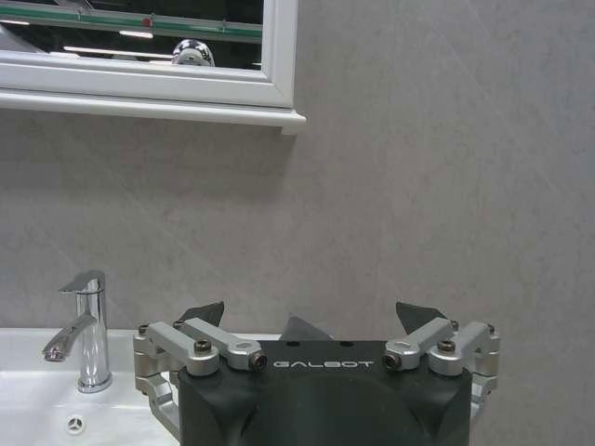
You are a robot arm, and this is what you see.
[INFO] measured distance the surface at (79, 249) to the surface at (576, 320): 96.6 cm
[INFO] distance from camera to the surface at (62, 354): 47.3 cm
[INFO] sensor-to-surface at (181, 273) distance: 65.7 cm
[INFO] est. distance the surface at (533, 273) to the surface at (62, 354): 81.4 cm
